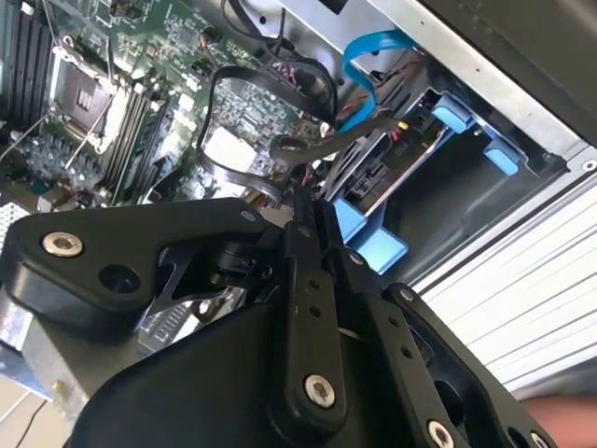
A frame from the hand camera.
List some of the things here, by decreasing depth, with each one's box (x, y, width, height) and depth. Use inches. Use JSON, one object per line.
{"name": "black heat sink", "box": [0, 0, 52, 129], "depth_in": 13.9}
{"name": "green motherboard", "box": [26, 0, 295, 199], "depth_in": 12.8}
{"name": "black ribbon cable", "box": [197, 66, 132, 136], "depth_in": 6.0}

